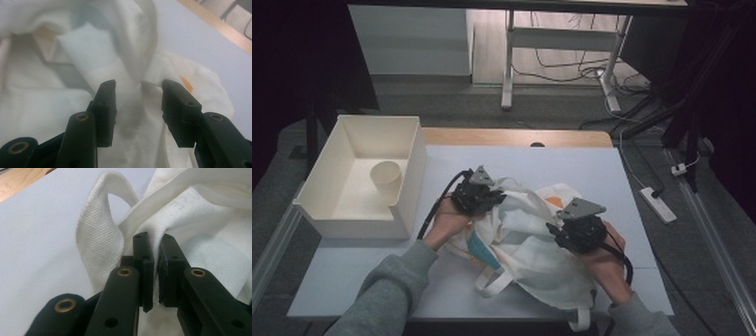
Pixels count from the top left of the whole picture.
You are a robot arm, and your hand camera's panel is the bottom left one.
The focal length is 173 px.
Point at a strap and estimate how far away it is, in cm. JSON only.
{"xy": [98, 228], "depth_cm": 10.1}
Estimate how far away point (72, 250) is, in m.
0.21
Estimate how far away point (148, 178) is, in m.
0.28
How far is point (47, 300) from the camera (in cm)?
18.0
